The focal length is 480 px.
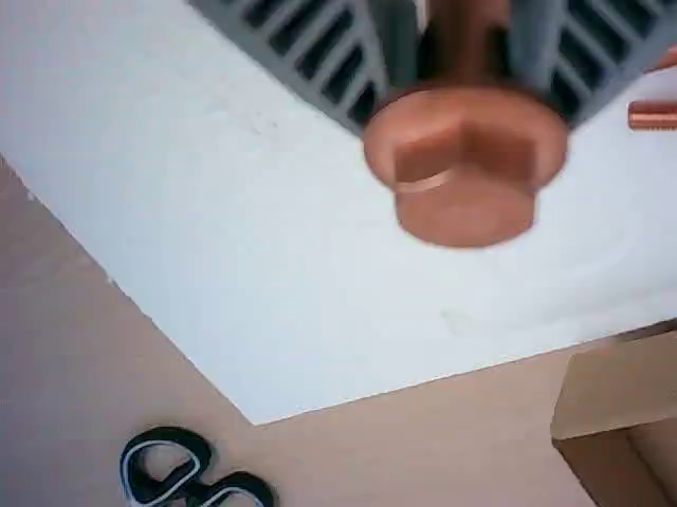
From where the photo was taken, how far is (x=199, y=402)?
0.28 meters

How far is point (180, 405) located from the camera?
285 mm

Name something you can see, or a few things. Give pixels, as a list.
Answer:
- copper bolt (464,157)

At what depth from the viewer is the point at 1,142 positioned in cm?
23.9

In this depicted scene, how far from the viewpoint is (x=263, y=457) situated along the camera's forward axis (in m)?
0.29

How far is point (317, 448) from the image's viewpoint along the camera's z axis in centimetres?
28.1

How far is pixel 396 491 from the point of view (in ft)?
0.94

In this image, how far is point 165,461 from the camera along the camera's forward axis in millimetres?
279
